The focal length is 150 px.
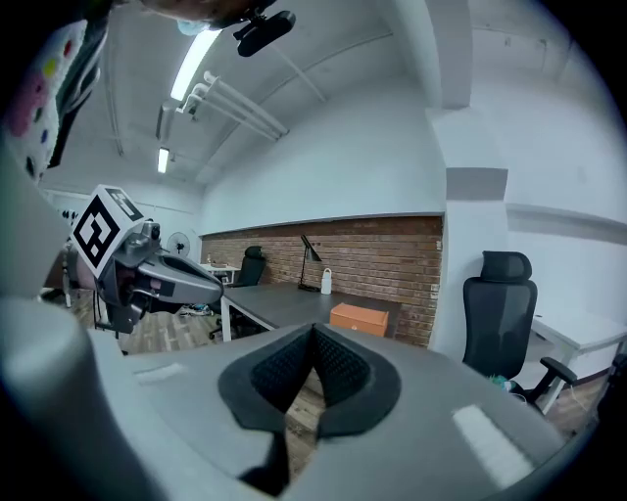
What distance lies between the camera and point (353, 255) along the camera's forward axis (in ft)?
4.368

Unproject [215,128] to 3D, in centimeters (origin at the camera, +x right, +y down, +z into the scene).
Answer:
(-193.1, -242.2, 216.5)

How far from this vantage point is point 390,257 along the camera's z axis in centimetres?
113.6

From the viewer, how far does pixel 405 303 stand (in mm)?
1028

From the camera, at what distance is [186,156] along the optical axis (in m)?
2.854

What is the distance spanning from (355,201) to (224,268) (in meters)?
2.322

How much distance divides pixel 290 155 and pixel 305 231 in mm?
1080

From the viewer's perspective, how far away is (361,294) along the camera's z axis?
1252mm

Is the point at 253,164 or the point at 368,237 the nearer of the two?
the point at 368,237

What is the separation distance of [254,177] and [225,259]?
1.816 m

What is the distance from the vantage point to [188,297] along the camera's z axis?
139 millimetres

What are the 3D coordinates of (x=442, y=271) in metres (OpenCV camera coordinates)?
(0.946, 0.163, 0.861)

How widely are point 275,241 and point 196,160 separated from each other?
3.717 metres

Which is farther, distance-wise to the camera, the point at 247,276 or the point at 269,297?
the point at 247,276

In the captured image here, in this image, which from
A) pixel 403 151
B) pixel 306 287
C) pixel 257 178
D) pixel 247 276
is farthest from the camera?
pixel 257 178

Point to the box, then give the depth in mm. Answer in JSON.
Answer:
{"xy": [359, 317], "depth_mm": 615}

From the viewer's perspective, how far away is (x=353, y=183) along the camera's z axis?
1.231 meters

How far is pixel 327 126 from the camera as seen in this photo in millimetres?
1455
